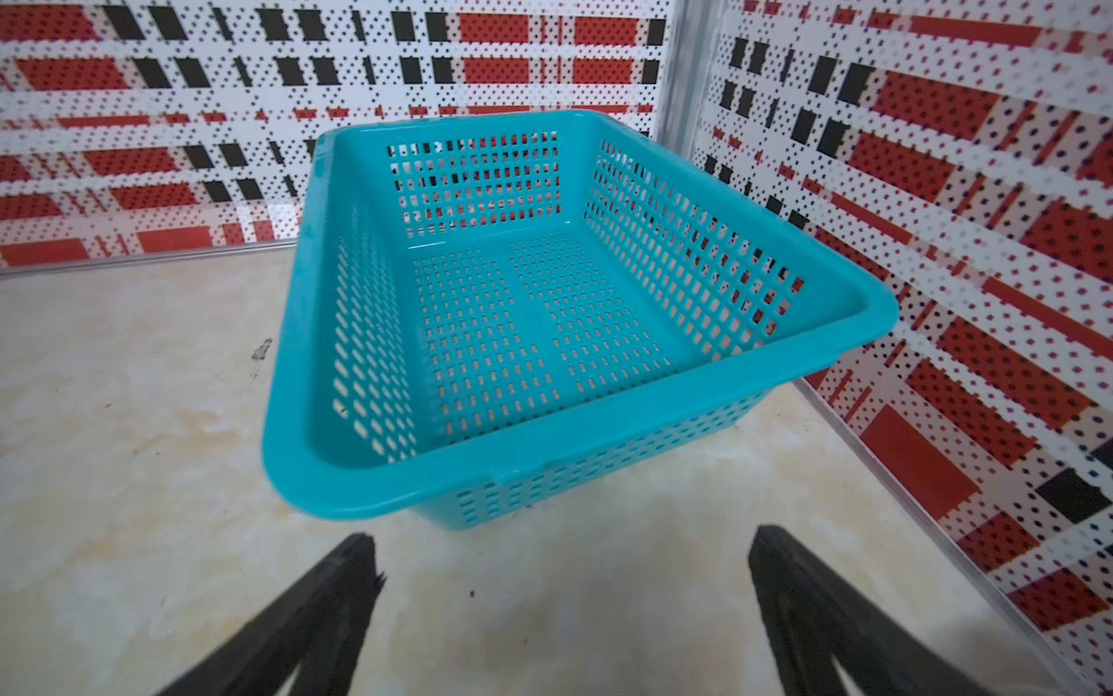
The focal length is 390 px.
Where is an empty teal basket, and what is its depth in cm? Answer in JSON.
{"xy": [421, 480], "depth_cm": 11.6}
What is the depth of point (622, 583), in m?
0.194
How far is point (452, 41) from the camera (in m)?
0.384
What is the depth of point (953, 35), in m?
0.222
